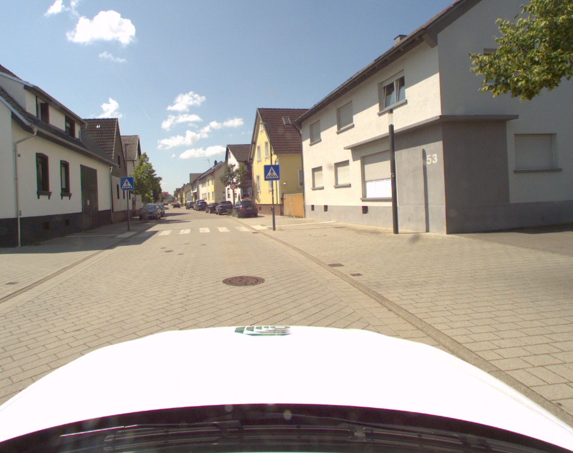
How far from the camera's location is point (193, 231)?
17.4m

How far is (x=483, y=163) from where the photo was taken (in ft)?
39.2

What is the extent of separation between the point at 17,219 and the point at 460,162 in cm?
1589

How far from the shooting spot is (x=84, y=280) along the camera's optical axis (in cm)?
683

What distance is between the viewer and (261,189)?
32.9 m

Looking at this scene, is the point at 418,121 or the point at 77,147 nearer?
the point at 418,121

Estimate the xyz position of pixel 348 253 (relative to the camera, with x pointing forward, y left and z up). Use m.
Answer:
(9.07, -1.56, -0.67)

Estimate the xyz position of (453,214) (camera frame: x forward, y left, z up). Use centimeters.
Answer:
(1173, -544, 43)

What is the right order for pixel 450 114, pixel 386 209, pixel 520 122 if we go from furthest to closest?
pixel 386 209
pixel 520 122
pixel 450 114

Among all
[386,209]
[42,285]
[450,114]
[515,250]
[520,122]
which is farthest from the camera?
[386,209]

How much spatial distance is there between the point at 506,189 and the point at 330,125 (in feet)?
31.8

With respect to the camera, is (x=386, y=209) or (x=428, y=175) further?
(x=386, y=209)

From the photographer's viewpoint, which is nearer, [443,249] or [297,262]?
[297,262]

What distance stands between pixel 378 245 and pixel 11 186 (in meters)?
13.1

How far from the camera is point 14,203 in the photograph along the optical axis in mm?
11892

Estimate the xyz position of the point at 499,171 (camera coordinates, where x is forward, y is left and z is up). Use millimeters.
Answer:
(12078, -7156, 1876)

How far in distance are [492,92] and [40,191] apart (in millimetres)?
16893

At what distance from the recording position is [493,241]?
998 cm

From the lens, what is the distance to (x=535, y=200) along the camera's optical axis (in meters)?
12.5

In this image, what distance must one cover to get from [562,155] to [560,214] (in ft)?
6.69

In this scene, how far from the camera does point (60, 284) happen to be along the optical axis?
6.61 meters

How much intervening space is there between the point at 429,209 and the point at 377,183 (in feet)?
12.1

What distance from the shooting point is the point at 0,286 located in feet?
21.3
